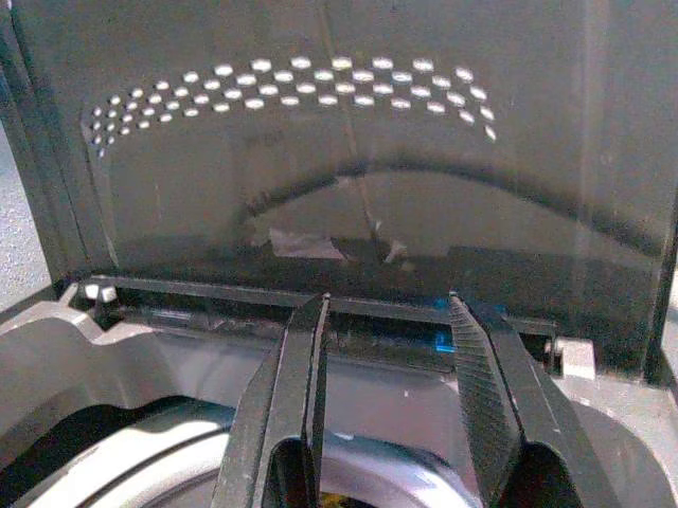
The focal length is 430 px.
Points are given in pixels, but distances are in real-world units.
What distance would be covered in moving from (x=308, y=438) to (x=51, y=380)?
13.68 inches

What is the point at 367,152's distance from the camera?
0.24 metres

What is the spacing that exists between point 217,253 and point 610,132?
24.4 cm

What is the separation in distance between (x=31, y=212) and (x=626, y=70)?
1.316 feet

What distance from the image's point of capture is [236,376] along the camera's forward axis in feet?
0.99

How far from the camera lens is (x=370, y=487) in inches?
13.07

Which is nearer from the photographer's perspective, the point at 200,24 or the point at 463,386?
the point at 463,386

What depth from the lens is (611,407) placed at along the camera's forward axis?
0.606 ft

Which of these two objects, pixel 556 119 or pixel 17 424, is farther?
pixel 17 424

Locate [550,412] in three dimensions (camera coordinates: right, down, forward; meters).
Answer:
(0.034, 0.027, 0.070)

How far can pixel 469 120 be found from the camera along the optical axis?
217 millimetres

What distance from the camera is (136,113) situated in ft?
0.93

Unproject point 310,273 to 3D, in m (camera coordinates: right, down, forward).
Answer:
(-0.019, 0.017, 0.284)

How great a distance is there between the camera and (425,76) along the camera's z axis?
0.22 m

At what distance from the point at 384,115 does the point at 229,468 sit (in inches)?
7.91

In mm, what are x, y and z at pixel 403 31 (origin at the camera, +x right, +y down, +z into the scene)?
(32, -108, 213)

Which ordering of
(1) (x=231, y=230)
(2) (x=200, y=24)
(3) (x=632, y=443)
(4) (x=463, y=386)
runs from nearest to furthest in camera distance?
(4) (x=463, y=386) → (3) (x=632, y=443) → (2) (x=200, y=24) → (1) (x=231, y=230)

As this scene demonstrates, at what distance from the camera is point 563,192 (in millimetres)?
212

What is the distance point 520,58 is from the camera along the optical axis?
20.0 cm

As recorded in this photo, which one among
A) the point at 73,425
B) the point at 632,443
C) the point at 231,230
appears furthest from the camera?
the point at 73,425

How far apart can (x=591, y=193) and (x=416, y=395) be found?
144 millimetres

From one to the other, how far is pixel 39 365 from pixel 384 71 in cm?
32.7

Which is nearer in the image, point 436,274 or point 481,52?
point 481,52
